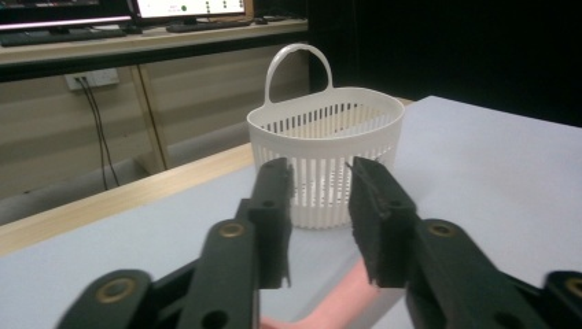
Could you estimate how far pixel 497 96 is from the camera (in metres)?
0.975

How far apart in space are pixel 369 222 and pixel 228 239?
38mm

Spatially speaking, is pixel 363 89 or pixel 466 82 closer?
pixel 363 89

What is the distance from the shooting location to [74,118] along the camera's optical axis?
1.162 m

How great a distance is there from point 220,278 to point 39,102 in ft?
4.553

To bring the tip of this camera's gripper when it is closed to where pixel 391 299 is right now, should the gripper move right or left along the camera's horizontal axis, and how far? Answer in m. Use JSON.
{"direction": "right", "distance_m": 0.066}

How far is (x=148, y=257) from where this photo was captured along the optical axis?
0.265 metres

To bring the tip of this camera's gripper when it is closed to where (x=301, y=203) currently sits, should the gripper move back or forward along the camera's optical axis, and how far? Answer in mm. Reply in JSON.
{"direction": "forward", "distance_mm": 158}

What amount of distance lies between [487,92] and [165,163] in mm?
1415

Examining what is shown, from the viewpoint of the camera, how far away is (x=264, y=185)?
0.088 m

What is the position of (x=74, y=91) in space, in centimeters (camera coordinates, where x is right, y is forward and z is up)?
(-82.9, 112.9, 28.2)

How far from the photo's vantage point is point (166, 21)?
1544mm

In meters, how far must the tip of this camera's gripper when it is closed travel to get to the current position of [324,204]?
0.159

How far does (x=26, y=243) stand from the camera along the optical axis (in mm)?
319

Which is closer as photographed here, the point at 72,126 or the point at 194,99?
the point at 72,126

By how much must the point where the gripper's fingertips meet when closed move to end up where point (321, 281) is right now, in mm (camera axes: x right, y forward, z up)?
(15, 124, -86)

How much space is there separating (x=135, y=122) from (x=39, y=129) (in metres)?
0.334

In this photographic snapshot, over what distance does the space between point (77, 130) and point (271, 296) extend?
4.251 feet

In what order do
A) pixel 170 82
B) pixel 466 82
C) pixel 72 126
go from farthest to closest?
pixel 170 82, pixel 72 126, pixel 466 82

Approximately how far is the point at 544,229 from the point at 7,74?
1.110m

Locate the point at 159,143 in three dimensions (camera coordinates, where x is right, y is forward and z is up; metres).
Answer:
(-0.637, 1.438, 0.104)

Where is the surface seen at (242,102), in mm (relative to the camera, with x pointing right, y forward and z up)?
(-275, 1661, 350)

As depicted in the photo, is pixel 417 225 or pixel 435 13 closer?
pixel 417 225

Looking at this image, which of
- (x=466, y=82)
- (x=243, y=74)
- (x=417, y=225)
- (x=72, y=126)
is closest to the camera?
(x=417, y=225)

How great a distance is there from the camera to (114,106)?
1242mm

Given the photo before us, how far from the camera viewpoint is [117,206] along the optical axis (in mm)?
371

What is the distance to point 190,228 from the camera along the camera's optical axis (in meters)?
0.296
